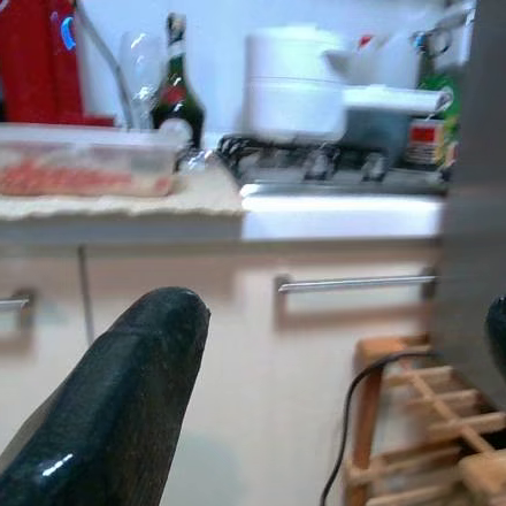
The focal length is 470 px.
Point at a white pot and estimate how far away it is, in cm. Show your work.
Position in the image: (291, 97)
Endpoints: (342, 40), (342, 133)
Size in the image = 133 − 40 = 93 px
Actual size ≈ 15.0 cm
Depth = focal length × actual size / size in the image = 470 × 15.0 / 93 = 75.8 cm
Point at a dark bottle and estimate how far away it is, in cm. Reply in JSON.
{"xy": [178, 85], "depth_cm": 82.8}
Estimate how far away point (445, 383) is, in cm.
51.3
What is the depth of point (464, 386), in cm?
50.0
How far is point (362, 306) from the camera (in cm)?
55.5
